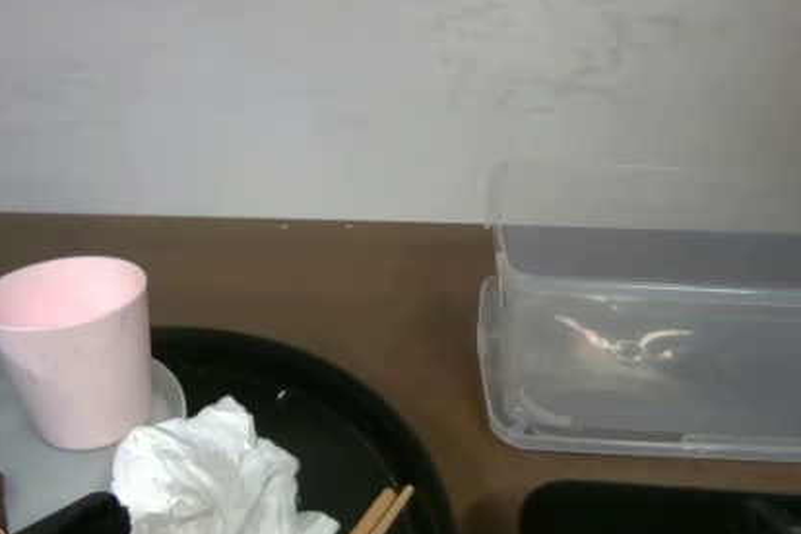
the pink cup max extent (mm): 101
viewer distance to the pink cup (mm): 305
